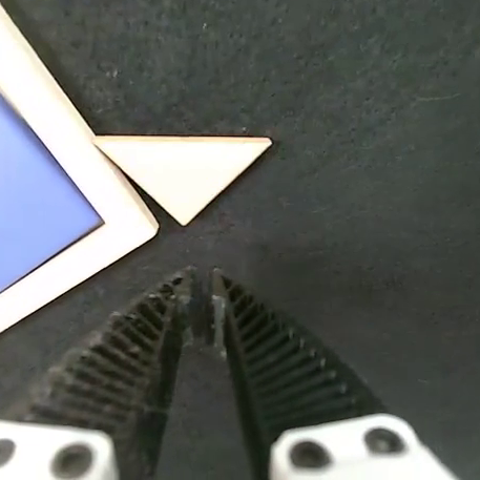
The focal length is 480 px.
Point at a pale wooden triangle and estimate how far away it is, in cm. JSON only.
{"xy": [185, 170], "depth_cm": 15.1}
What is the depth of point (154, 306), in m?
0.116
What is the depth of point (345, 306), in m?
0.176
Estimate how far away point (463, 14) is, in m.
0.145
